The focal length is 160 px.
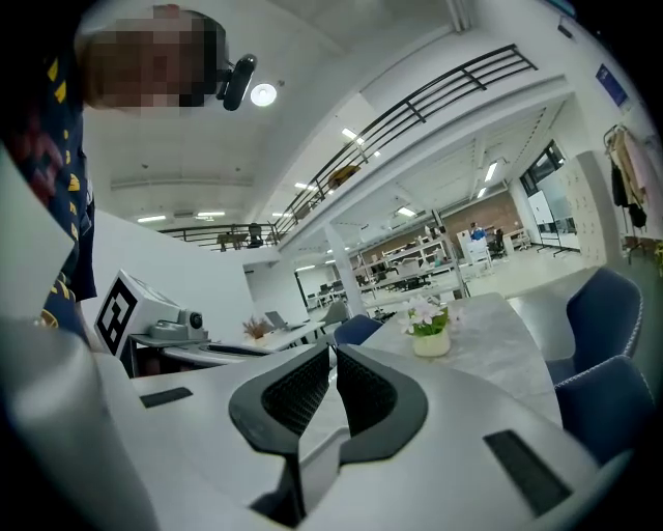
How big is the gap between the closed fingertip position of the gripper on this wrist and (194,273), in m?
2.921

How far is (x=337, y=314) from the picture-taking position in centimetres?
200.3

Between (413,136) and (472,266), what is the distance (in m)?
4.337

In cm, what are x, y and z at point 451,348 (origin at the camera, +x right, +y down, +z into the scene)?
(39.9, 26.3, 42.1)

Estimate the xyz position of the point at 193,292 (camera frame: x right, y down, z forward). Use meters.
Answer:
(-2.122, 0.340, 1.921)

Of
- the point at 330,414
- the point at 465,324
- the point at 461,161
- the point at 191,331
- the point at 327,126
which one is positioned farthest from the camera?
the point at 327,126

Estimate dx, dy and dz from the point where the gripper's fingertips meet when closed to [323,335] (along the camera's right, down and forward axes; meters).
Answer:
(-0.107, 0.801, 1.873)

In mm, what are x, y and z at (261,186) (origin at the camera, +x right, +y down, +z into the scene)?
(-2618, -3126, 5112)

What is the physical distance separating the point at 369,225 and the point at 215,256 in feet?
9.391

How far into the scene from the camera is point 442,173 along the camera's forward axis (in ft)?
9.470

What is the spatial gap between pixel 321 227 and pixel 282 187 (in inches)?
129.11

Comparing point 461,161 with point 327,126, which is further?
point 327,126

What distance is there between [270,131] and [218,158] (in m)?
1.816

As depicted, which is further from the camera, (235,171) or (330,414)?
(235,171)

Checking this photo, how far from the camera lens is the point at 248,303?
2652 millimetres

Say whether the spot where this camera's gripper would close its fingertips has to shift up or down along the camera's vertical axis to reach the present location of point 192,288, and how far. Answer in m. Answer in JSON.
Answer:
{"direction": "down", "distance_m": 0.225}

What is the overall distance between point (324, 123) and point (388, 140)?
6.551 feet

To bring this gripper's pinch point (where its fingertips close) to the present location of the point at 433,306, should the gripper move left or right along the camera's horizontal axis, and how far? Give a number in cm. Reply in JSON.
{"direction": "right", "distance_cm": 32.2}

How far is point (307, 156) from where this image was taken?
4.382 m

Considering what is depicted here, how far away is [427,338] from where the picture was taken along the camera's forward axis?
44.0 cm

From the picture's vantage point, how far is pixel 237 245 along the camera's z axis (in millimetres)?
4726

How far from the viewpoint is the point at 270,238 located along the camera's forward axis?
5.426 metres

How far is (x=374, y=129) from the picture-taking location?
2457 millimetres

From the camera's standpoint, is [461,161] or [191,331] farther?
[461,161]

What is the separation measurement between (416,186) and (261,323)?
13.873 feet

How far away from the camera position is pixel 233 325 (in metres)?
2.264

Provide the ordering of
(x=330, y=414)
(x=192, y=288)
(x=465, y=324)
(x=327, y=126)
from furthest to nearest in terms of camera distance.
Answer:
(x=327, y=126)
(x=192, y=288)
(x=465, y=324)
(x=330, y=414)
